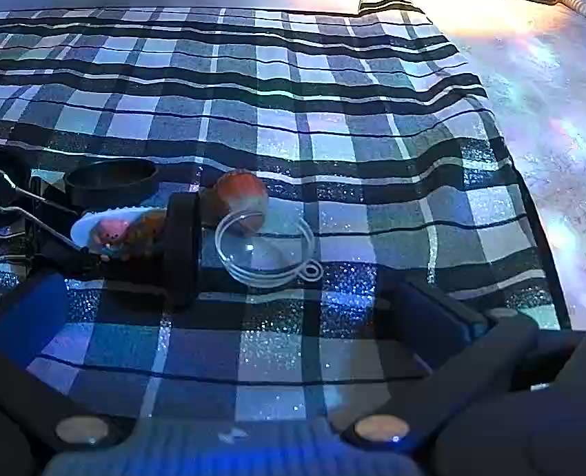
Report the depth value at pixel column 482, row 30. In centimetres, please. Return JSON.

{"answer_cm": 34.3}

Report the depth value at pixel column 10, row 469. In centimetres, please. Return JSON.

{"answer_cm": 4.7}

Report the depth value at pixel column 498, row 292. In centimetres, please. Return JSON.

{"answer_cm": 16.6}

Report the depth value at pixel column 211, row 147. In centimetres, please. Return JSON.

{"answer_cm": 20.5}

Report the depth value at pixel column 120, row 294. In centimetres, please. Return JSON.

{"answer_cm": 15.2}

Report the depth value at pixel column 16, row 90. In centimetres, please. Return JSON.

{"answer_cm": 21.6}

